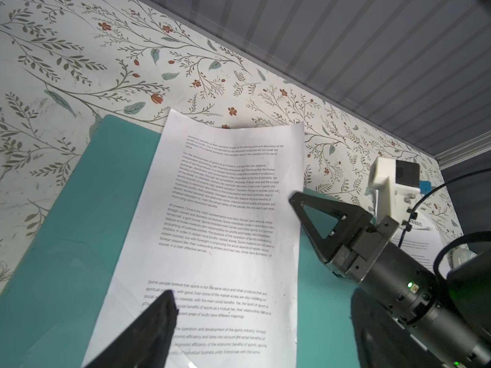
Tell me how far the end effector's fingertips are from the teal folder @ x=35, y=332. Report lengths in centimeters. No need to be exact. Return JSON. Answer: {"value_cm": 21}
